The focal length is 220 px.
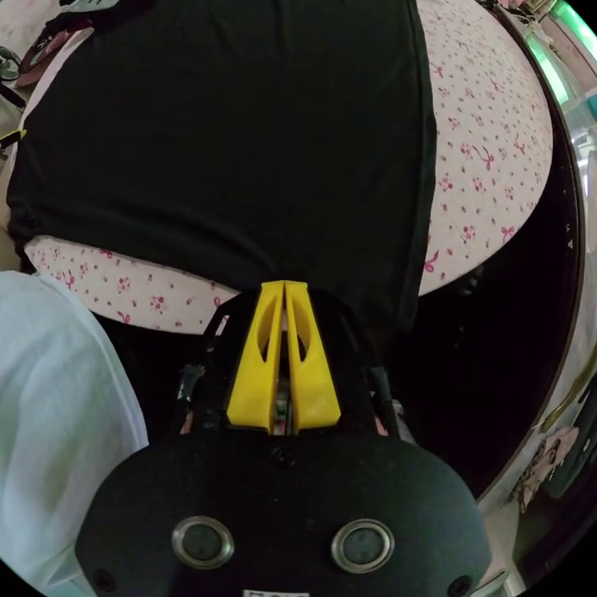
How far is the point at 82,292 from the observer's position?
0.584 feet

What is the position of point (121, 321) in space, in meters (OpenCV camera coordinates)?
(-0.179, 0.026, 0.182)

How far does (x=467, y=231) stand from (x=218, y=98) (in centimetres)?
26.6

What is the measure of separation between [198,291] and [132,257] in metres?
0.080

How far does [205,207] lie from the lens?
0.542 feet

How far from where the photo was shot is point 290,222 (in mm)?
166

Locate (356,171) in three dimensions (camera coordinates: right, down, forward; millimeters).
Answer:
(48, -101, 160)

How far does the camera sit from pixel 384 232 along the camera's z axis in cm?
16.6

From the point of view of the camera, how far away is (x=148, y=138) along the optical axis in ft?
0.513

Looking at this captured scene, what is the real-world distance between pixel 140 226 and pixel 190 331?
0.109 meters

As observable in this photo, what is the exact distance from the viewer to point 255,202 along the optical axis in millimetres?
164

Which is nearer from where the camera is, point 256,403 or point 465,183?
point 256,403

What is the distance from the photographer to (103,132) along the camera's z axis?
15.3cm

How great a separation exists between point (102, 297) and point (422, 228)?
31.3 cm

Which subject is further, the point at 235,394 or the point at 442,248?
the point at 442,248

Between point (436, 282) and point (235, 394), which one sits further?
point (436, 282)

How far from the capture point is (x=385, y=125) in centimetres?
15.4

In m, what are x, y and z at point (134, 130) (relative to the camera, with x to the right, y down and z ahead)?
(-0.173, -0.179, 0.155)

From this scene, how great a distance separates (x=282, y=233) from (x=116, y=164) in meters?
0.201

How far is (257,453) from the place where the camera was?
47mm

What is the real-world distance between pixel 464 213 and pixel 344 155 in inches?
4.82
